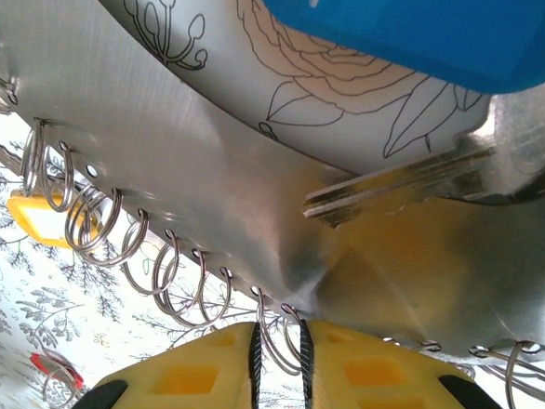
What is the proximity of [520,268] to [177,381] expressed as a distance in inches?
2.73

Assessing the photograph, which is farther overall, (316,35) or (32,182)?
(32,182)

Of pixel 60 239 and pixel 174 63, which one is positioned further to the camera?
pixel 60 239

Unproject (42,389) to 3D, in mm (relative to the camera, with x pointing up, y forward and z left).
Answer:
(-155, 304, 192)

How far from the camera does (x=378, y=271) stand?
81 millimetres

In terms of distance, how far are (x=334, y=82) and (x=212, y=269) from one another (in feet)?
0.213

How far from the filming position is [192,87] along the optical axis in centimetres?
7.7

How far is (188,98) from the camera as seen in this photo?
0.077 m

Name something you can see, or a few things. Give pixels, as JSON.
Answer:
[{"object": "keyring", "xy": [70, 199]}]

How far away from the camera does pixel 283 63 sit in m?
0.068

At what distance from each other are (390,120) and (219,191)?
4.1cm

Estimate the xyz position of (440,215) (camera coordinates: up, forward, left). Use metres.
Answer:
(-0.002, 0.068, -0.032)

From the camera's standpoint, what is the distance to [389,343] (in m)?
0.074

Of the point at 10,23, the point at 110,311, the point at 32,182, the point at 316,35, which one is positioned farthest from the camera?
the point at 110,311

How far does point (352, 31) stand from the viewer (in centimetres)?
5.6

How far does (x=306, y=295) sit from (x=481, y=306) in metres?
0.040

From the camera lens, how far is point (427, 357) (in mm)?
69

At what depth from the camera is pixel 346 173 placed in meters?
0.073
